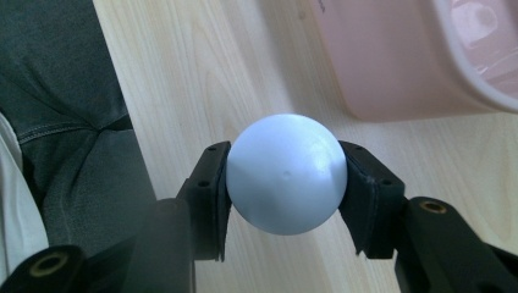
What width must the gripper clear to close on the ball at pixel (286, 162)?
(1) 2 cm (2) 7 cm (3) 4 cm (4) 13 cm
(3)

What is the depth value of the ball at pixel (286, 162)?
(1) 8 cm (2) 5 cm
(1)

